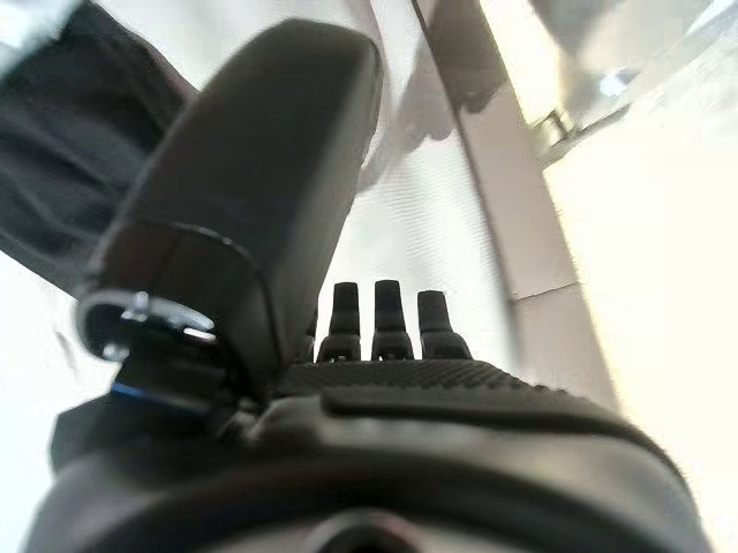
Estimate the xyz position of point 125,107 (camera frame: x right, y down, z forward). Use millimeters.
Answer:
(-190, -147, 310)

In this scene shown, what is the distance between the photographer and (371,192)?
0.343 meters

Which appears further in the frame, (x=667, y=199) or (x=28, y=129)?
(x=667, y=199)

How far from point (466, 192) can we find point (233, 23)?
27.9cm

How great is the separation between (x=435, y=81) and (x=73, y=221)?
377mm

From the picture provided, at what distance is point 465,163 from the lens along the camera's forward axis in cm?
37.5

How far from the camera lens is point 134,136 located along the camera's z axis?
30.9 centimetres

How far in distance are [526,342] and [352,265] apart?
24.4 cm

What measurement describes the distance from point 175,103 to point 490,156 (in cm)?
31.9

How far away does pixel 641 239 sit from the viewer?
51.4cm

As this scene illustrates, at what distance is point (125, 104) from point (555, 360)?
1.759 ft

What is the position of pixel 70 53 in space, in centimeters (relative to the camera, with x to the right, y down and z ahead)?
(-24.6, -20.2, 31.9)

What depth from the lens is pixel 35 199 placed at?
1.026ft

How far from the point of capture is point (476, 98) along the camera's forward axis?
37.2 cm

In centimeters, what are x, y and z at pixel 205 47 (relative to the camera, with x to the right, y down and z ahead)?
(-12.5, -21.0, 32.7)

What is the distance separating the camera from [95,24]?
327 mm

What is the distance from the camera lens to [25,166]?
0.308 meters

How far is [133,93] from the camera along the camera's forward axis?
1.026 feet

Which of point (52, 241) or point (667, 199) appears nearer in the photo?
point (52, 241)

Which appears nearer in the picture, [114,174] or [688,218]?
[114,174]

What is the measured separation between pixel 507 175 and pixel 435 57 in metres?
0.147
